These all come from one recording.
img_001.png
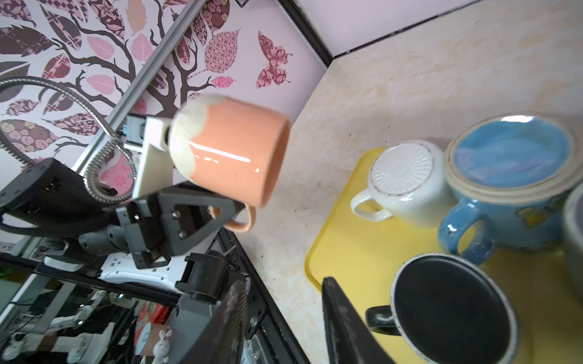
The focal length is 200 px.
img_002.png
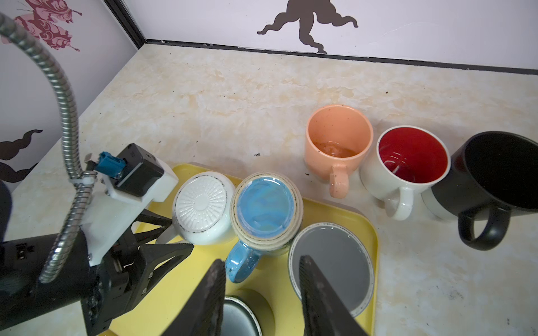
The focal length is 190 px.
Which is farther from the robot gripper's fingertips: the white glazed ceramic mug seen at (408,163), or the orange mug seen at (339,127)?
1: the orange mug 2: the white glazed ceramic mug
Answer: 2: the white glazed ceramic mug
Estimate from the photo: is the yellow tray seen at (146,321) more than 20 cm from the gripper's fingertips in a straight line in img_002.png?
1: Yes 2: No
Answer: 1: Yes
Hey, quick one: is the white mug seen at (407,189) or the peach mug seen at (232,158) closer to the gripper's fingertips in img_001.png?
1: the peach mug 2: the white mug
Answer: 1: the peach mug
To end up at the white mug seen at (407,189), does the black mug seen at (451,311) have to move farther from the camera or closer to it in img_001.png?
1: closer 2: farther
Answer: 2: farther
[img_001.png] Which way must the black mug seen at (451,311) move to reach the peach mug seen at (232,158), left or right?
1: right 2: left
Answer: 2: left
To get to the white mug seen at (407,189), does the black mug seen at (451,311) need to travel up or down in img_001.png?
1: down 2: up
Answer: 2: up
